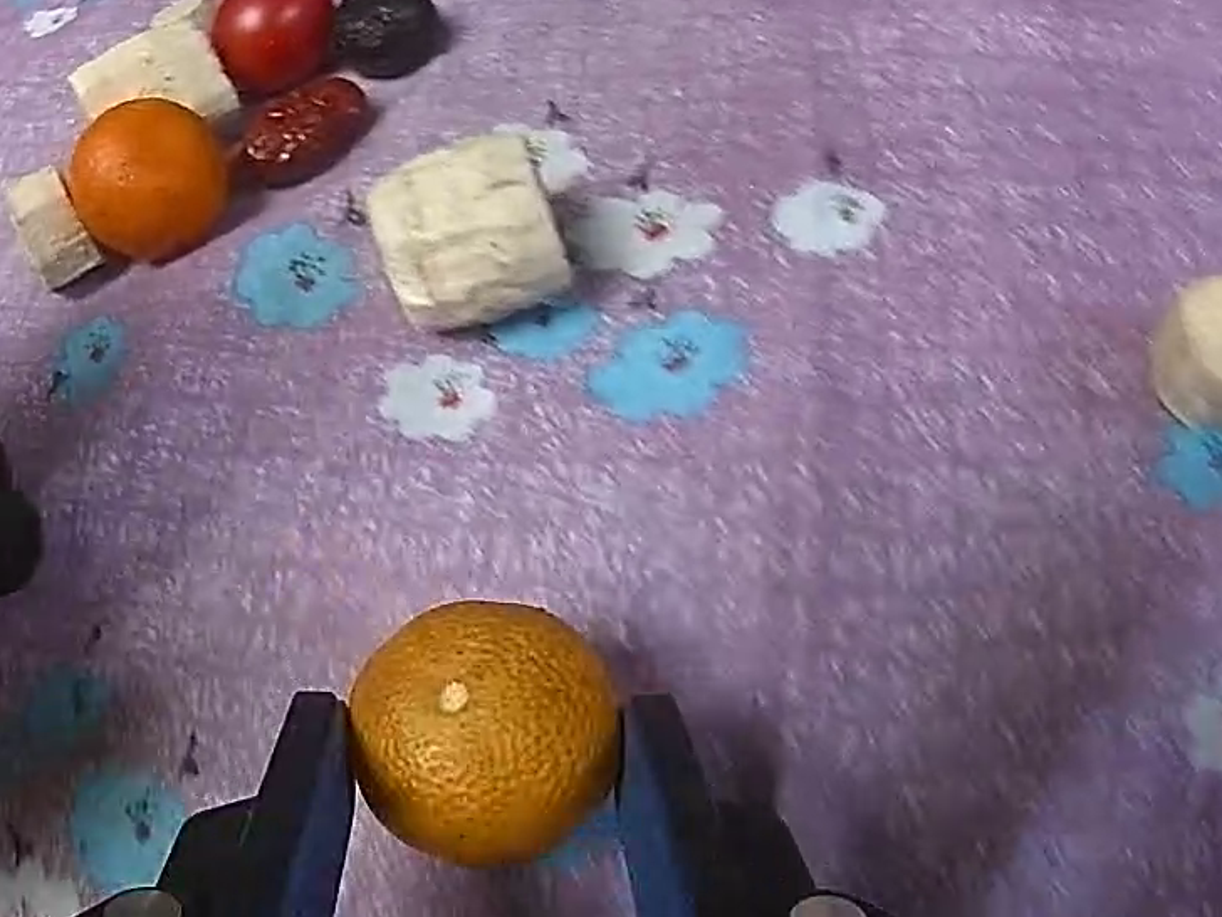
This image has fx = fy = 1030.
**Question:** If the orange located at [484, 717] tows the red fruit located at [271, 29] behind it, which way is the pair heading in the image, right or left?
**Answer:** right

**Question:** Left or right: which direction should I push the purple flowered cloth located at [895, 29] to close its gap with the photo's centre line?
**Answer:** left

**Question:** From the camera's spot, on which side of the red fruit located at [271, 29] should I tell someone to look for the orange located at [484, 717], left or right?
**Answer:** right

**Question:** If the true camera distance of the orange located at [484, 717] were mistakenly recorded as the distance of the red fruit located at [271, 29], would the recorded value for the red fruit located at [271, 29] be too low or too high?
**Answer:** too low

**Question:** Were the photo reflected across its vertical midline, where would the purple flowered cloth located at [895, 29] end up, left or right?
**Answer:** left

